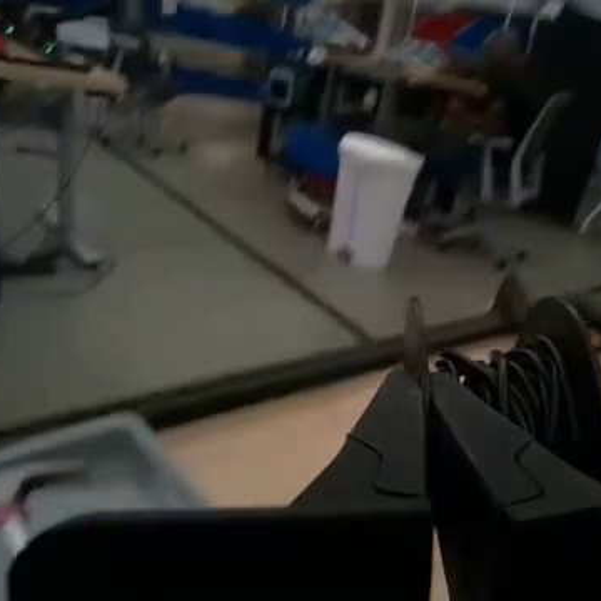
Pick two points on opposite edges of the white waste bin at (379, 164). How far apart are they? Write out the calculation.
Physical size ≈ 38.3 cm
Edge pixels: (335, 190), (402, 213)
Size in pixels = sqrt((402 - 335)^2 + (213 - 190)^2) = 71 px
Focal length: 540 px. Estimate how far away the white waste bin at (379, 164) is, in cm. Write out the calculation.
Distance = focal length * physical size / size in pixels = 540 * 38.3 / 71 = 291.3 cm
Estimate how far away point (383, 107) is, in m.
3.49
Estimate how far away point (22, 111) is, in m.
2.07
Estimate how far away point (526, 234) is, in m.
4.29
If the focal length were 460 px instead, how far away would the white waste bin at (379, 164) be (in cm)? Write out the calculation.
Distance = focal length * physical size / size in pixels = 460 * 38.3 / 71 = 248.1 cm
